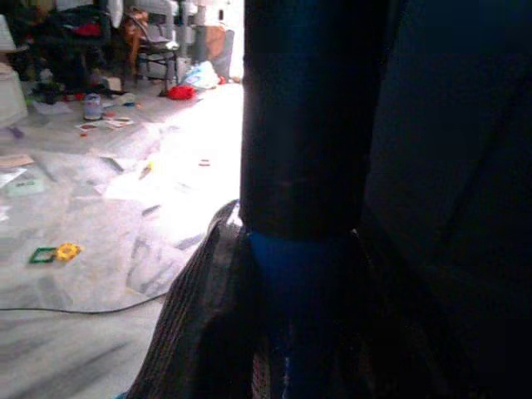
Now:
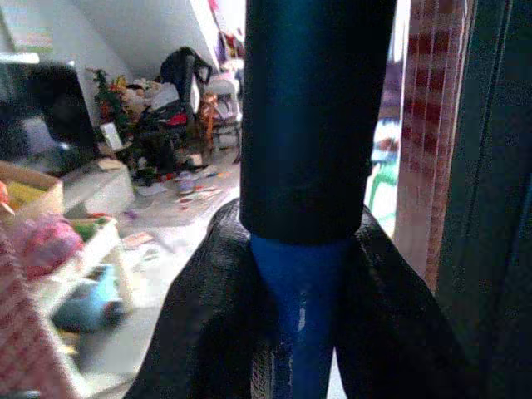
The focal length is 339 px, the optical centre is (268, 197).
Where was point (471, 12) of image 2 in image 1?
out of view
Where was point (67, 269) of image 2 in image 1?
out of view
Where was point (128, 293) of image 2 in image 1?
out of view
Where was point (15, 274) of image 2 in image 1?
out of view
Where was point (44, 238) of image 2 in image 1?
out of view
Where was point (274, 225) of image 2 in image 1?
on the gripper
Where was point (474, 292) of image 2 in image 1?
hidden
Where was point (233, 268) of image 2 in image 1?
on the gripper
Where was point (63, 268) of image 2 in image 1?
out of view
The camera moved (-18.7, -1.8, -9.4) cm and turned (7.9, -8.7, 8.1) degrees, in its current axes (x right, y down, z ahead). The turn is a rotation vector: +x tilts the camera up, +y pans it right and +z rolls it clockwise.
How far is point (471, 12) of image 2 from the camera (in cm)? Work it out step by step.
In image 1: out of view, so can't triangulate
Depth ≈ 35.1 cm
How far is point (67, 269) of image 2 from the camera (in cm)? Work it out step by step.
In image 1: out of view, so can't triangulate
Depth ≈ 87.3 cm
